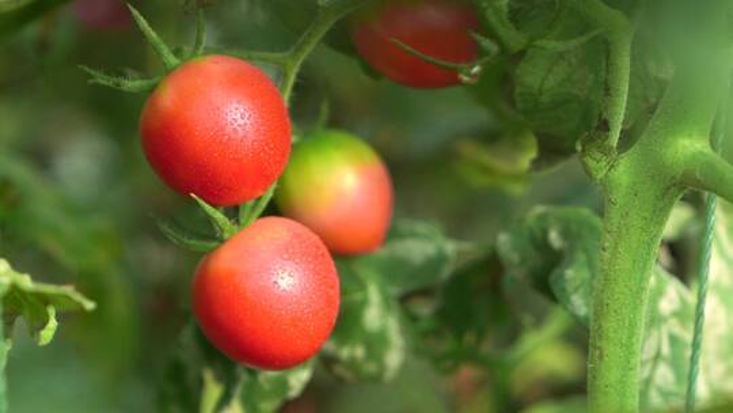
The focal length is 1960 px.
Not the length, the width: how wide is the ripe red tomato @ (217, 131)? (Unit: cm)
That'd be about 3.0 cm.
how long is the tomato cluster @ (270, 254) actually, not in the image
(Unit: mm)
I'd guess 63 mm.
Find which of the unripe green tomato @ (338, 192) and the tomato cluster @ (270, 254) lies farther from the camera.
The unripe green tomato, by depth.
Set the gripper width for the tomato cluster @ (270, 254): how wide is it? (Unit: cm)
Somewhere near 4.4 cm.
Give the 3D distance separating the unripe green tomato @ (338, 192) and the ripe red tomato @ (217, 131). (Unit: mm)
Approximately 75 mm.
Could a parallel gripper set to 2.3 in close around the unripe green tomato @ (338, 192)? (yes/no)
yes
